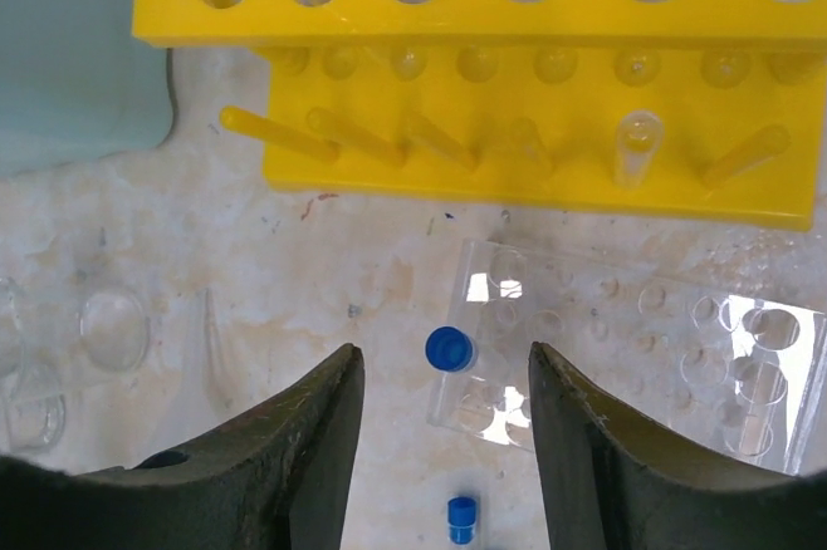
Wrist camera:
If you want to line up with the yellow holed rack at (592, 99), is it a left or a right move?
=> Right
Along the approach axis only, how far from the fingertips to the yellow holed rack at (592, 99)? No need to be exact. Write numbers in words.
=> Eleven centimetres
